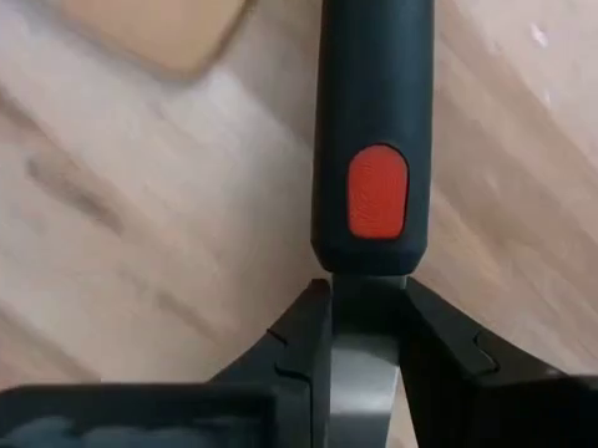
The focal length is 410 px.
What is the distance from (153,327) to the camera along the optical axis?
0.387 ft

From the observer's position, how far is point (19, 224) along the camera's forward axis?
0.383 feet

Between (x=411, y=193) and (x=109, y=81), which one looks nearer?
(x=411, y=193)

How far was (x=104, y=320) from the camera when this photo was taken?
11.8 cm

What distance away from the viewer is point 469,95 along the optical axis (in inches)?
4.22

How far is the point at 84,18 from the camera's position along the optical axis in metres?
0.107

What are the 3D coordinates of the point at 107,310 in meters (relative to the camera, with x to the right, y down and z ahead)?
(-0.054, 0.025, 0.118)

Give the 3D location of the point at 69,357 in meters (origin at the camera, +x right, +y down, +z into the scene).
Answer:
(-0.066, 0.039, 0.120)

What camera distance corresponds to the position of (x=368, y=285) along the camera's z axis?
0.091 metres

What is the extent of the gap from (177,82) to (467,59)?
7.9 cm

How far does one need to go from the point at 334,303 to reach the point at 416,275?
0.033 metres

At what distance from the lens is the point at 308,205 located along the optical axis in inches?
4.42

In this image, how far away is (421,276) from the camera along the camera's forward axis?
4.45 inches

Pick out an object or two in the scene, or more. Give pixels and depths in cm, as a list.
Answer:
- black-handled utensil (373, 113): 8.3 cm

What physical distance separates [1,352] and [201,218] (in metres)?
0.070

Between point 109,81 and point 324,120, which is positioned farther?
point 109,81

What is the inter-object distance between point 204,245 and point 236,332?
27 mm
